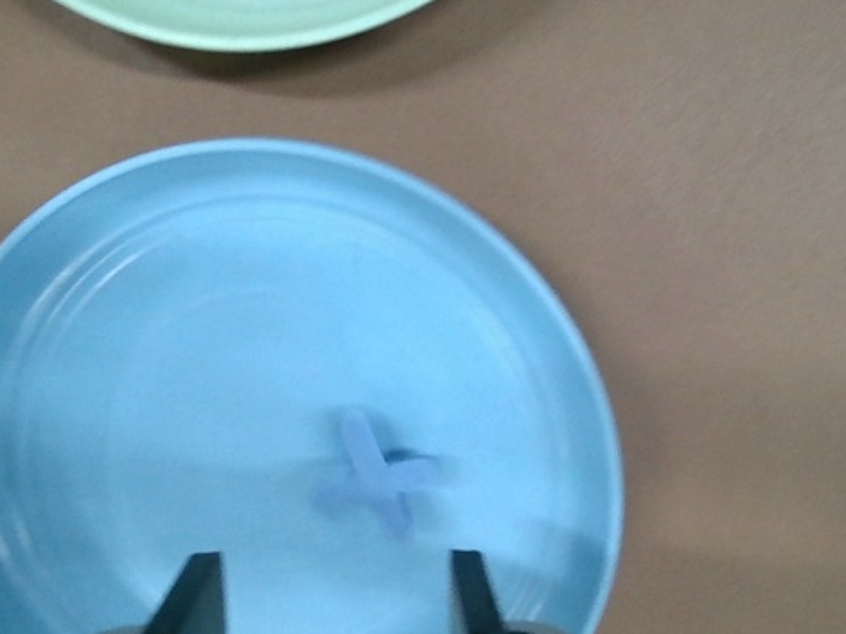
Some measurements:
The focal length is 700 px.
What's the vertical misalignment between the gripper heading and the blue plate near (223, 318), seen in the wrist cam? Up: 2.2 inches.
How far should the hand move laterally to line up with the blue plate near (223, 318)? Left: 1.5 inches.
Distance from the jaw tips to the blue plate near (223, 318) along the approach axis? Around 2.2 inches.
